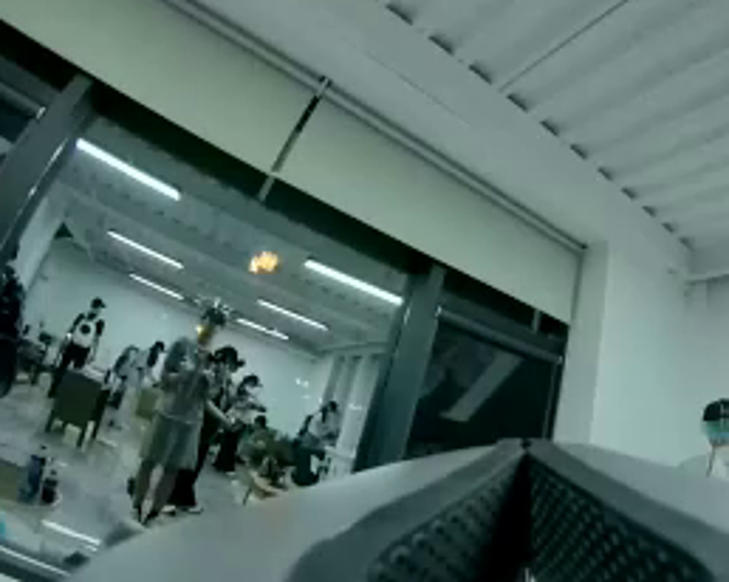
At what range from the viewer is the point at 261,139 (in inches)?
66.53

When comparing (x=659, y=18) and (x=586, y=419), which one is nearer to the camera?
(x=659, y=18)

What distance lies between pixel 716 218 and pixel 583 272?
3.174 feet

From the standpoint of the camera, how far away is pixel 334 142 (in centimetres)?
180.2

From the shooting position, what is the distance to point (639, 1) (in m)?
1.102

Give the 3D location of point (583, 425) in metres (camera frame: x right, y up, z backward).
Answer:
(1.039, -0.705, -1.897)

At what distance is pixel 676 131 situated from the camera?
155.7 cm

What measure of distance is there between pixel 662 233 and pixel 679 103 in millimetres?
1116

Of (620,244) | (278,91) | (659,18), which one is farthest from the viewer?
(620,244)

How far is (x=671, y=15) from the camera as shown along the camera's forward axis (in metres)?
1.083

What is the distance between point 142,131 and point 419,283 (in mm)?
1400

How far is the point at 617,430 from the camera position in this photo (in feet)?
6.291

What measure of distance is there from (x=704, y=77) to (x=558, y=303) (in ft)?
4.553

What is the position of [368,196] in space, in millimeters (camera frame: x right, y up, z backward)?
(8, 402, -1828)

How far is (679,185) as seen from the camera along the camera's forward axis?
187.9 cm

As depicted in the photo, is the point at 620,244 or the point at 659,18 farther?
the point at 620,244

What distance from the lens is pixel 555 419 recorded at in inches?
82.07

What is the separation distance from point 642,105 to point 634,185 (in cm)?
63.7

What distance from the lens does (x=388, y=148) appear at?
190.3 cm

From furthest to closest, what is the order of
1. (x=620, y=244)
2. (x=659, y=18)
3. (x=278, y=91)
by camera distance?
(x=620, y=244) > (x=278, y=91) > (x=659, y=18)

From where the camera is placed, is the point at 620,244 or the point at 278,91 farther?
the point at 620,244

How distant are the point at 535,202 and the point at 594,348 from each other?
852mm

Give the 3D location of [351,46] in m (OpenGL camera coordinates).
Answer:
(-0.100, 0.986, -1.616)
